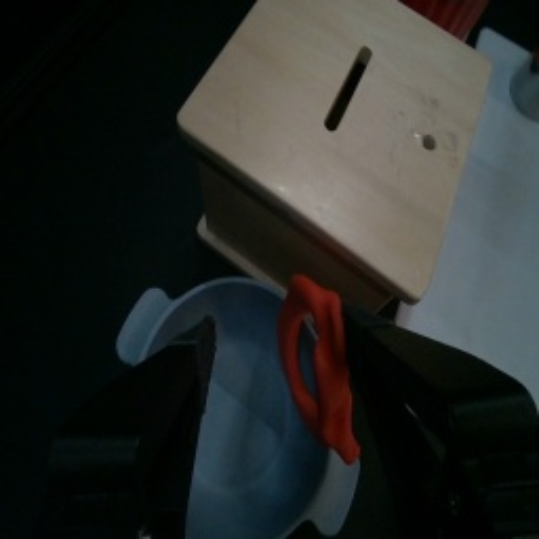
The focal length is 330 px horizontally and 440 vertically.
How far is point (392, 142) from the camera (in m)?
0.191
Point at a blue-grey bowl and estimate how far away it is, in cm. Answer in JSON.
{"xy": [228, 413], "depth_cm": 23.6}
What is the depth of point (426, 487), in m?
0.099
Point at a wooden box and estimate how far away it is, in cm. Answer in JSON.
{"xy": [337, 137], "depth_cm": 18.8}
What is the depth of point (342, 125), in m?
0.191
